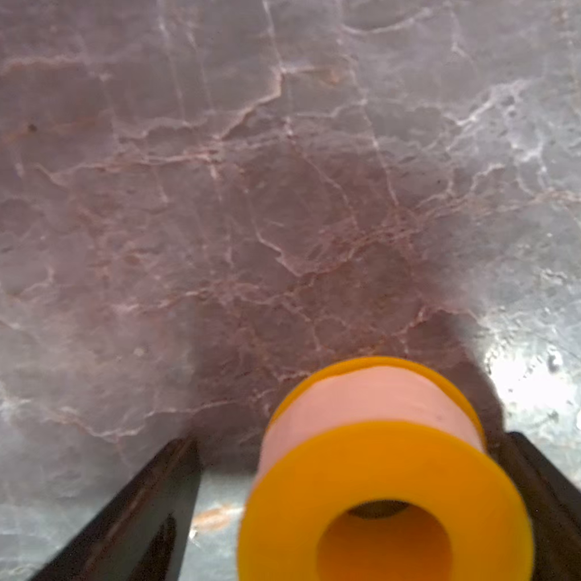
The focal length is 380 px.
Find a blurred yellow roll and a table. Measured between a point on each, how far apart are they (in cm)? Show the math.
Blurred yellow roll: at (385, 494), depth ≈ 7.2 cm
Table: at (39, 194), depth ≈ 8.4 cm
Difference in the image plane ≈ 9.2 cm
Depth difference = 8.4 - 7.2 = 1.2 cm
Distance = √(difference in the image plane² + depth difference²) = √(9.2² + 1.2²) = 9.3 cm
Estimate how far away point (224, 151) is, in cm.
8.3
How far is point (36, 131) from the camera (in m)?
0.08
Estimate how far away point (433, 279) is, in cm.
8.9
